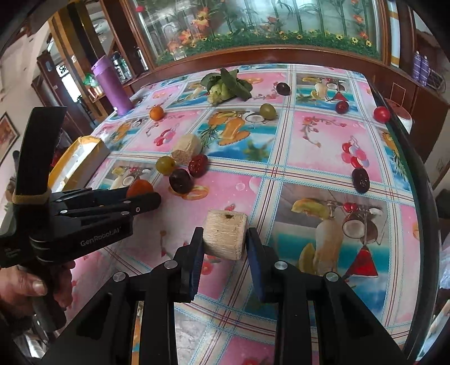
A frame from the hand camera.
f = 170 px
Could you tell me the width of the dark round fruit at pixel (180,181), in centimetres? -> About 2.3 centimeters
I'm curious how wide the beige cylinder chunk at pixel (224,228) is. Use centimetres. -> About 2.7 centimeters
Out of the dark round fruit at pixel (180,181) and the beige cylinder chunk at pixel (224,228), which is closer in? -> The beige cylinder chunk
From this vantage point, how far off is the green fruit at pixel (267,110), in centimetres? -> About 22.6 centimeters
